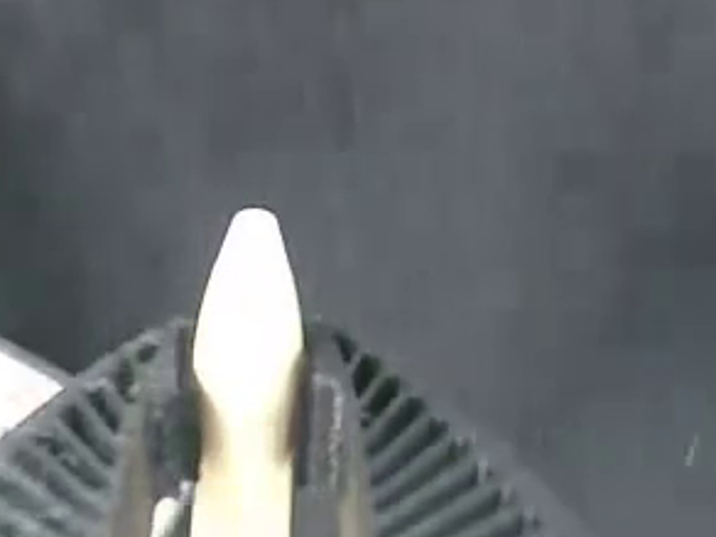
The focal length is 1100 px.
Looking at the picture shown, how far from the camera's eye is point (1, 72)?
224mm

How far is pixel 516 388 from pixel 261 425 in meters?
0.10

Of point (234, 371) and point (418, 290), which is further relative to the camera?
point (418, 290)

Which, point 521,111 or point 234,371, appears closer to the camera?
point 234,371

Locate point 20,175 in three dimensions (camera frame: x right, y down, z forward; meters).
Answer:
(-0.069, -0.019, 0.224)

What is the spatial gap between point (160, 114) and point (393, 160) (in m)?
0.05

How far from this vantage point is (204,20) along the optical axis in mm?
221

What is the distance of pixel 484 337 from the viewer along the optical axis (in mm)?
218

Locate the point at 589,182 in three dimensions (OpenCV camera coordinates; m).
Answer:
(0.045, -0.017, 0.217)

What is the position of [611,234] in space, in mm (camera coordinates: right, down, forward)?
(50, -7, 217)

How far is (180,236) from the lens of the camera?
22.2 centimetres

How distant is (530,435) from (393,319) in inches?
1.37

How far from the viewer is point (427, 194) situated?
21.9cm

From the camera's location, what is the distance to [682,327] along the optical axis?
21.6 cm

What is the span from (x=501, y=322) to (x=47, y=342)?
0.09m

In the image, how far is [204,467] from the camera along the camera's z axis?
13.5 centimetres

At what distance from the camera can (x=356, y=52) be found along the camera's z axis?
0.718 feet

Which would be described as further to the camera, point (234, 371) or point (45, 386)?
point (45, 386)

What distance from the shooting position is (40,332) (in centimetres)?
22.3

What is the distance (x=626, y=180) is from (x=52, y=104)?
0.12 m

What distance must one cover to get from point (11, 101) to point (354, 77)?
7.1 cm
